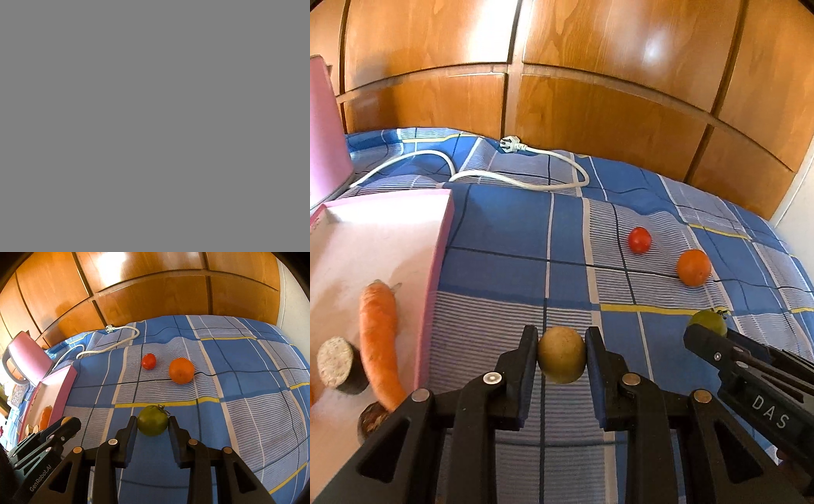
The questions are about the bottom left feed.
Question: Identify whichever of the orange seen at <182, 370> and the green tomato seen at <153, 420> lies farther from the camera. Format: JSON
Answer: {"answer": "orange"}

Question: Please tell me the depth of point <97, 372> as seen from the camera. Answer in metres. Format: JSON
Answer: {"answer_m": 0.252}

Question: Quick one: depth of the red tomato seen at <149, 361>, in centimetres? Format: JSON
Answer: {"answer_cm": 20.5}

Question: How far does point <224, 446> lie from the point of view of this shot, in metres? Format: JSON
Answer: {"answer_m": 0.107}

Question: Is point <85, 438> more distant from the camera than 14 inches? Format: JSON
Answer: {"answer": false}

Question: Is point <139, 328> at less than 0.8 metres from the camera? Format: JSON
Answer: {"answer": true}

